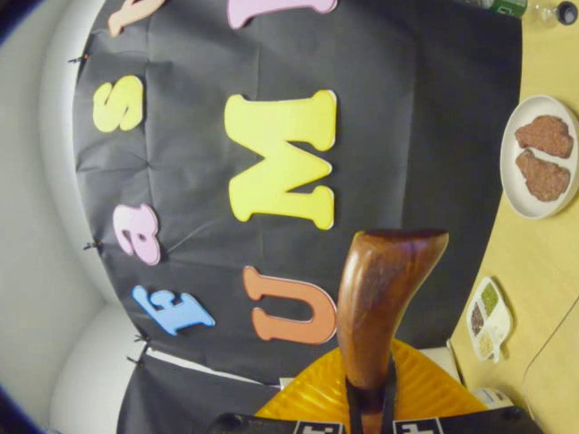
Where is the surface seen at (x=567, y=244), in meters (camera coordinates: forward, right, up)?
(0.251, 0.370, -0.042)

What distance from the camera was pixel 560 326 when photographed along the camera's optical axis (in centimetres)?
23.3

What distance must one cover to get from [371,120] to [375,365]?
0.594m

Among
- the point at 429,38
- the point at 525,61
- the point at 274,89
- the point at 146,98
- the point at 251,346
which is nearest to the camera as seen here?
the point at 525,61

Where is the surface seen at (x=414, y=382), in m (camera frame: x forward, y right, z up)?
(0.082, 0.042, -0.070)

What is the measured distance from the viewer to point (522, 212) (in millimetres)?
355

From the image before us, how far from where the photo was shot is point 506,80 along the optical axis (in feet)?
1.407

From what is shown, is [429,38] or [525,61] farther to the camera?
[429,38]

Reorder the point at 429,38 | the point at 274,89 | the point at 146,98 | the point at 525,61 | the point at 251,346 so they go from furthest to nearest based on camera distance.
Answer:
the point at 251,346 → the point at 146,98 → the point at 274,89 → the point at 429,38 → the point at 525,61

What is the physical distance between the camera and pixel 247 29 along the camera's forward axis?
0.572 metres

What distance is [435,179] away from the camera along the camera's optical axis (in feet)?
1.881

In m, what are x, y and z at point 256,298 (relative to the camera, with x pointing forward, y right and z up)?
(0.866, -0.113, -0.283)

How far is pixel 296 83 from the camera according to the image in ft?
1.977

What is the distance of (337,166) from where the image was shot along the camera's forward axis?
652 mm

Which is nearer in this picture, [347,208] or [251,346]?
[347,208]

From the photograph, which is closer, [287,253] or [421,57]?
[421,57]

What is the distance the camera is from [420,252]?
0.244 feet

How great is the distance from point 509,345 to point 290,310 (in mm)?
625

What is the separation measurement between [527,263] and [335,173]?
1.537ft

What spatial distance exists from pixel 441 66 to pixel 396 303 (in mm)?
624

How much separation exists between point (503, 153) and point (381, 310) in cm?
51.1

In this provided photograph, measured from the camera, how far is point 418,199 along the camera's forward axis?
1.972ft

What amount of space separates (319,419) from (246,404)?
45.02 inches
